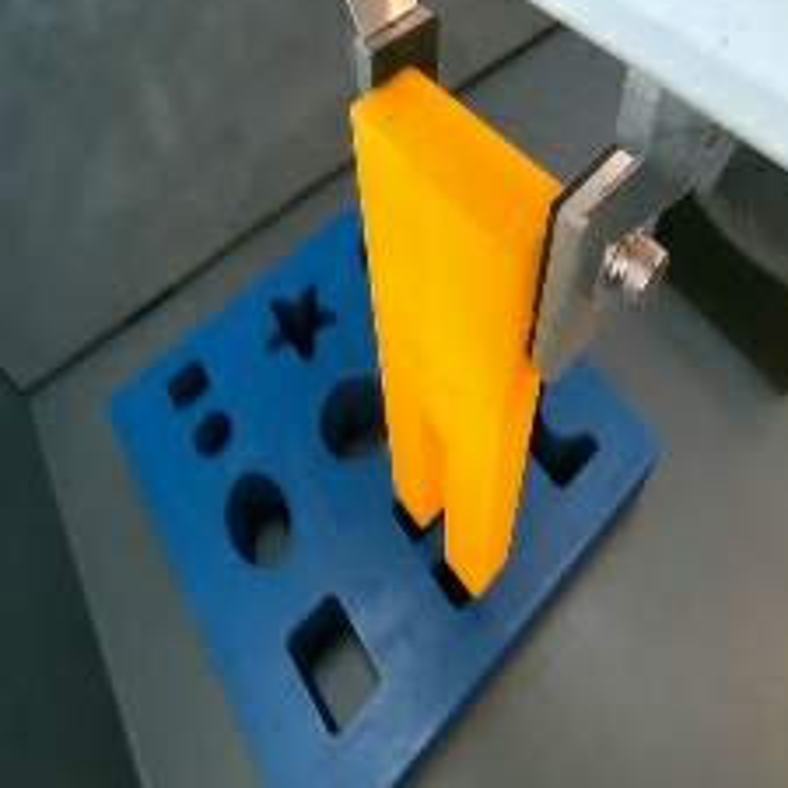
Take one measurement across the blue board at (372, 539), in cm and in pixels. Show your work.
True size ≈ 23.9 cm
Edge pixels: (160, 361), (507, 651)
Apparent size = √((507 − 160)² + (651 − 361)²) = 452 px
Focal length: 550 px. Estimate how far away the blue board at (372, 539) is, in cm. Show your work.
Distance from the camera = focal length × true size ÷ apparent size = 550 × 23.9 ÷ 452 = 29.1 cm
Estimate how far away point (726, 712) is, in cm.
28.5
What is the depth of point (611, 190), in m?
0.10
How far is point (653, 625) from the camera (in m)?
0.30
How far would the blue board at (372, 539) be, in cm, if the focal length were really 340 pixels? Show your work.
Distance from the camera = focal length × true size ÷ apparent size = 340 × 23.9 ÷ 452 = 18.0 cm
